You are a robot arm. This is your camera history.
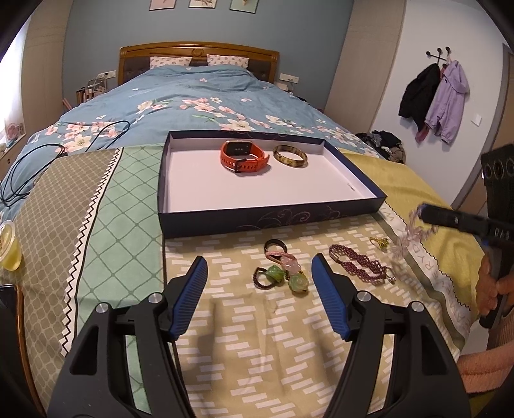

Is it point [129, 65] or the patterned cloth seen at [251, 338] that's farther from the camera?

point [129, 65]

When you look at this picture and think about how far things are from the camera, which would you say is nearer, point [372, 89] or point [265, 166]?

point [265, 166]

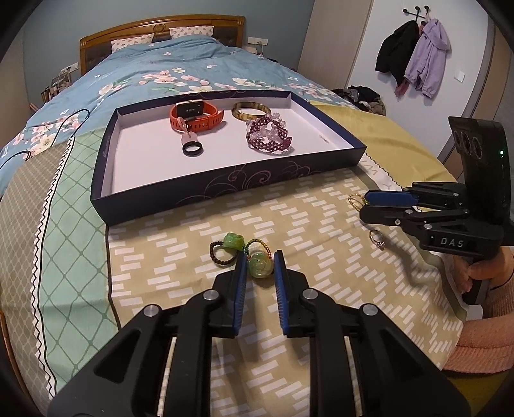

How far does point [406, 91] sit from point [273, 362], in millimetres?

1898 mm

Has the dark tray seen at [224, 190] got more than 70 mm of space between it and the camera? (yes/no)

yes

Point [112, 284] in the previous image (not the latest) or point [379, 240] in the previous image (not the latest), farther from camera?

point [379, 240] in the previous image (not the latest)

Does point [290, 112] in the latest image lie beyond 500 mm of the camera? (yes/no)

no

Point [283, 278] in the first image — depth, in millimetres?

162 mm

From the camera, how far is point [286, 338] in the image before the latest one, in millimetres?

121 mm

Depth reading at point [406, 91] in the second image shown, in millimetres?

1084 mm

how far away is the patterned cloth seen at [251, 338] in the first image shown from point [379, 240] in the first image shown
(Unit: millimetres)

198 mm

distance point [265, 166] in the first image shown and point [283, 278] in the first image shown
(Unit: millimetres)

182 mm

